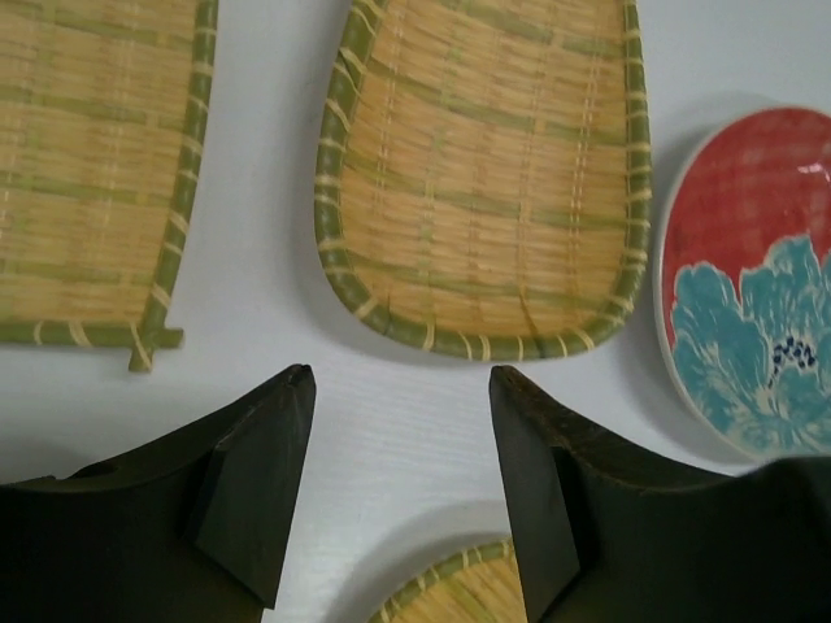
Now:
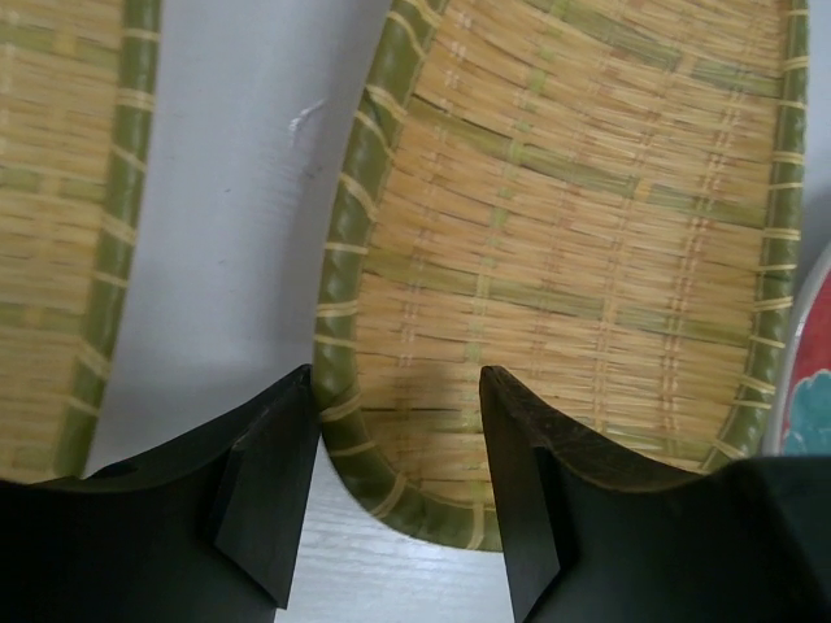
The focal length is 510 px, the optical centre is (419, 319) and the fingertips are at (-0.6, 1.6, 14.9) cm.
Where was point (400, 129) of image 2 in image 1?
[363, 78]
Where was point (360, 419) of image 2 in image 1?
[345, 256]
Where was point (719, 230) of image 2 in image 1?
[596, 150]
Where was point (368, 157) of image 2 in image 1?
[343, 90]
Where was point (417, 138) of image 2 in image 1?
[375, 85]
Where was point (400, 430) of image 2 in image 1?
[374, 272]
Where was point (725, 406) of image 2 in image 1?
[613, 272]
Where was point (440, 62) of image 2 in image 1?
[387, 40]
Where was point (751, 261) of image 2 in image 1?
[620, 169]
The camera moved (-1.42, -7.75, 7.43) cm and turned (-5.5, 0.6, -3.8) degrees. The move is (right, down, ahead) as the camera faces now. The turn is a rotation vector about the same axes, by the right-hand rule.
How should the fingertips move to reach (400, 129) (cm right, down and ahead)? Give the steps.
Match in image 1: (363, 78)
Lens distortion: small
With the camera's turn undone = (363, 78) rotated by (5.5, -0.6, 3.8) degrees = (373, 11)
Disparity in y = 11 - 129 = -118 px
Pixels from centre = 11 - 319 = -308 px
Depth = (focal length * move down - pixels from centre * move ahead) / disparity = (510 * (-7.75) - (-308) * 7.43) / (-118) = (-3952.5 - (-2288.44)) / (-118) = -1664.06 / (-118) = 14.1 cm
Right of the camera = (x - centre x) * depth / focal length = (400 - 419) * 14.1 / 510 = -0.5 cm
Down from the camera = (y - centre y) * depth / focal length = (129 - 319) * 14.1 / 510 = -5.3 cm
From the fingertips = (right, down, depth) - fingertips = (-0.5, -5.3, 14.1) - (-0.6, 1.6, 14.9) = (0.1, -6.9, -0.8) cm
Would the fingertips close on that exact spot? no
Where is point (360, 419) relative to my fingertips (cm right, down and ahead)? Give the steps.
Match in image 1: (345, 256)
Lens distortion: small
With the camera's turn undone = (345, 256) rotated by (5.5, -0.6, 3.8) degrees = (344, 200)
Disparity in y = 200 - 419 = -219 px
Pixels from centre = 200 - 319 = -119 px
Depth = (focal length * move down - pixels from centre * move ahead) / disparity = (510 * (-7.75) - (-119) * 7.43) / (-219) = (-3952.5 - (-884.17)) / (-219) = -3068.33 / (-219) = 14.0 cm
Right of the camera = (x - centre x) * depth / focal length = (360 - 419) * 14.0 / 510 = -1.6 cm
Down from the camera = (y - centre y) * depth / focal length = (419 - 319) * 14.0 / 510 = 2.7 cm
From the fingertips = (right, down, depth) - fingertips = (-1.6, 2.7, 14.0) - (-0.6, 1.6, 14.9) = (-1.0, 1.1, -0.9) cm
Would the fingertips close on that exact spot? yes
